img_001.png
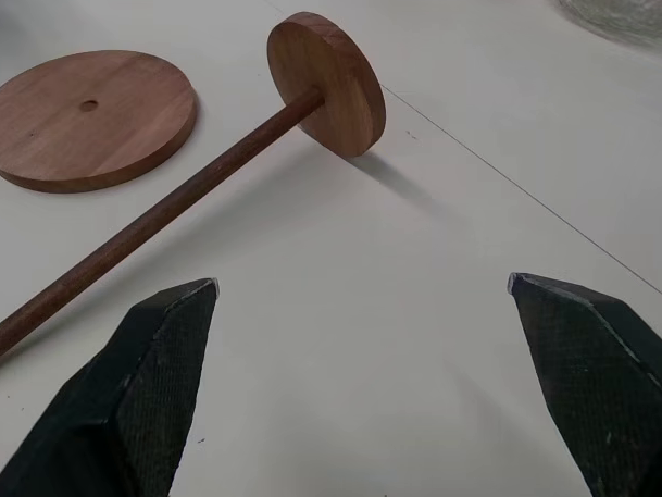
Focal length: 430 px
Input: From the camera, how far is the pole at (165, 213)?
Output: 21.0 centimeters.
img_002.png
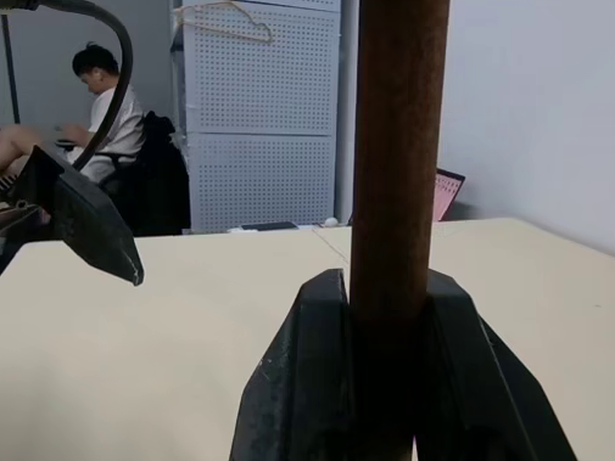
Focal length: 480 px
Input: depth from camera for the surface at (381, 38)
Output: 6.5 centimeters.
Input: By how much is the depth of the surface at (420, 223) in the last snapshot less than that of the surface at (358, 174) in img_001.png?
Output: 20.3 centimeters.
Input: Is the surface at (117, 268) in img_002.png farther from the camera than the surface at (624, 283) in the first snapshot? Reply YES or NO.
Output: NO.
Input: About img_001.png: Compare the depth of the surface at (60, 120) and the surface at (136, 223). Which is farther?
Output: The surface at (60, 120).
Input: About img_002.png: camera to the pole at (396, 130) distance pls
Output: 6.7 centimeters.
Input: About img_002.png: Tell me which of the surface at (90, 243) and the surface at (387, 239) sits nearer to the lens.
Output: The surface at (387, 239).
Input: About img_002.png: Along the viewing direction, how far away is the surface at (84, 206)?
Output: 17.8 centimeters.
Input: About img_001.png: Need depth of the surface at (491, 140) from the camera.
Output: 30.2 centimeters.
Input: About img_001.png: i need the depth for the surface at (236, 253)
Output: 23.2 centimeters.
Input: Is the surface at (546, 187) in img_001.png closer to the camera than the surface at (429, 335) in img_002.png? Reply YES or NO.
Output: NO.
